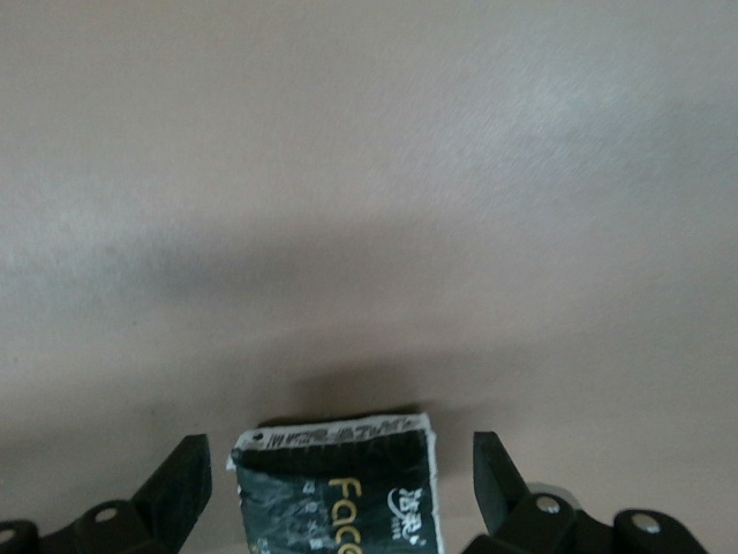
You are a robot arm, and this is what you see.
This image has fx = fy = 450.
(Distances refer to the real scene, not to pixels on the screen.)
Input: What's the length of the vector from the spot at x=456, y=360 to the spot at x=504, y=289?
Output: around 3.4 cm
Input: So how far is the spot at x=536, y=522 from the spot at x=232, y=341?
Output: around 12.5 cm
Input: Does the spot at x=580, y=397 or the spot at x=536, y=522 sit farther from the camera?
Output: the spot at x=580, y=397
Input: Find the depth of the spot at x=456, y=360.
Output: around 17.6 cm
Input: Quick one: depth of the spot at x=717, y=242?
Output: around 16.7 cm
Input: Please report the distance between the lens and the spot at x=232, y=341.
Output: around 17.7 cm
